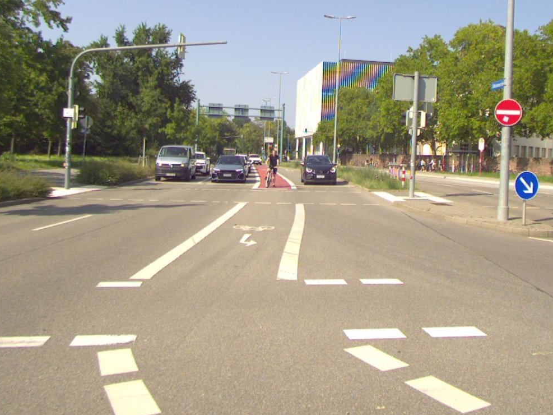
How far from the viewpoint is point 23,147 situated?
6256 cm

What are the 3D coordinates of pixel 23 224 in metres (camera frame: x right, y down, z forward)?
(-5.21, 0.32, 11.50)

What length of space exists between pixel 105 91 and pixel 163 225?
59624 mm

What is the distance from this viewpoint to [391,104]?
72.5 m

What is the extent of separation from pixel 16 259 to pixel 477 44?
6901 centimetres

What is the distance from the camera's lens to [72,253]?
825cm

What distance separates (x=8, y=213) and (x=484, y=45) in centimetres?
6080

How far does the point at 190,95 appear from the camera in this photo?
7777 centimetres

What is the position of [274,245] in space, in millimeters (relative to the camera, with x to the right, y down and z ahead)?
(-30, 599, 9293)

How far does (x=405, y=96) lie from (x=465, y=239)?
11.5 m

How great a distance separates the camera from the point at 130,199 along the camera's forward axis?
17552mm

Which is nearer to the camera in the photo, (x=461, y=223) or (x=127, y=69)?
(x=461, y=223)

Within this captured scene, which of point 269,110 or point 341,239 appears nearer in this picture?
point 341,239

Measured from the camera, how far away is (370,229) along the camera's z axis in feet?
37.7

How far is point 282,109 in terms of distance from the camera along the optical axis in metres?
69.3

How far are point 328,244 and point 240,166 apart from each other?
20405mm

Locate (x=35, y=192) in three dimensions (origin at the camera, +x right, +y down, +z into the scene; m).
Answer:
(-7.72, -0.47, 17.74)

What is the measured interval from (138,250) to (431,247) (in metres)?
4.73

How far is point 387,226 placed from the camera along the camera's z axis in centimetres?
1203

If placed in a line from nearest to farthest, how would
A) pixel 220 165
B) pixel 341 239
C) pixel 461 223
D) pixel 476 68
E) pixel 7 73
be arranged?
pixel 341 239
pixel 461 223
pixel 7 73
pixel 220 165
pixel 476 68

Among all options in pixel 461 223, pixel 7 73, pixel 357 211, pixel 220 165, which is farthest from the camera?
pixel 220 165

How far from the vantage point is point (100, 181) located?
2449 cm

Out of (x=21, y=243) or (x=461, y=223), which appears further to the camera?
(x=461, y=223)
